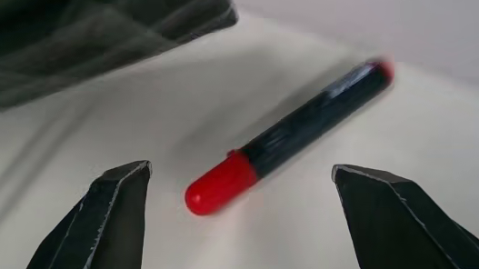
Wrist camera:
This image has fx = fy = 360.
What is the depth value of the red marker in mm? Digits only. 195
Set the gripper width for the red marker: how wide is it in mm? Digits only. 21
